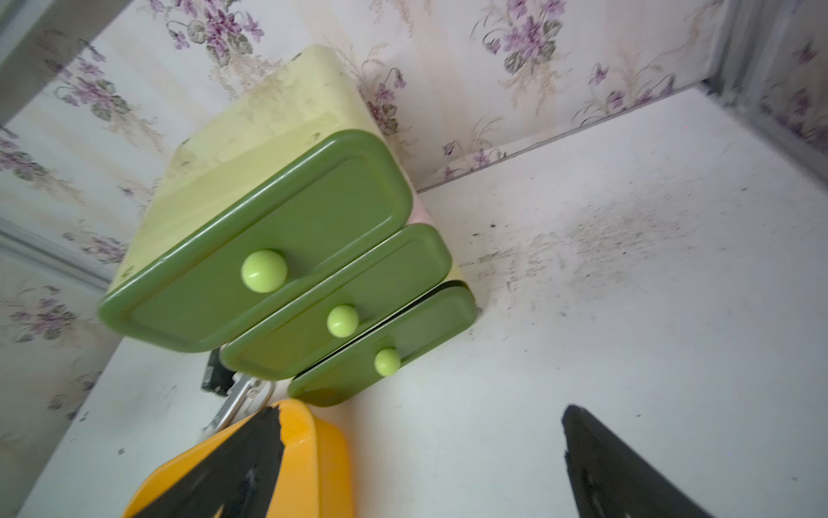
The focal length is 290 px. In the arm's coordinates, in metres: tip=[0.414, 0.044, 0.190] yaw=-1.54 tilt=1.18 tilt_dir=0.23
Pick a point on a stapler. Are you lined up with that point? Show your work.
Stapler: pixel (214, 374)
Going straight down, the gripper lands at: (518, 470)
Offset right in the picture ≈ -0.374 m
Offset up in the picture ≈ 0.105 m
Picture right, in the arm's axes = (cos(yaw), sin(yaw)) = (cos(-1.54), sin(-1.54)) = (0.031, -1.000)
Picture up, in the arm's axes = (-sin(yaw), cos(yaw)) = (1.000, 0.031)
Move = offset right * picture right + offset up * picture up = -0.374 * (0.031, -1.000) + 0.105 * (1.000, 0.031) = (0.093, 0.377) m
New position = tip + move = (0.414, 0.044) + (0.093, 0.377) = (0.507, 0.421) m
Distance to move = sqrt(0.093^2 + 0.377^2) = 0.388 m
Lined up (within 0.02 m)? 0.388 >= 0.02, so no
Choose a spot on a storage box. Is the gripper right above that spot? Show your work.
Storage box: pixel (322, 462)
Going straight down, the gripper lands at: (518, 470)
Offset right in the picture ≈ -0.143 m
Offset up in the picture ≈ 0.003 m
Picture right, in the arm's axes = (cos(yaw), sin(yaw)) = (cos(-1.54), sin(-1.54)) = (0.031, -1.000)
Picture up, in the arm's axes = (-sin(yaw), cos(yaw)) = (1.000, 0.031)
Move = offset right * picture right + offset up * picture up = -0.143 * (0.031, -1.000) + 0.003 * (1.000, 0.031) = (-0.001, 0.143) m
New position = tip + move = (0.414, 0.044) + (-0.001, 0.143) = (0.413, 0.187) m
Distance to move = sqrt((-0.001)^2 + 0.143^2) = 0.143 m
Lined up (within 0.02 m)? 0.143 >= 0.02, so no
